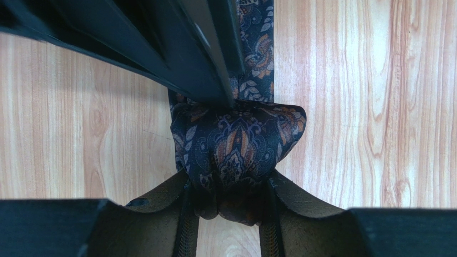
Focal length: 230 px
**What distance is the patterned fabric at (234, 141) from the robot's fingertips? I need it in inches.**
About 1.9in.

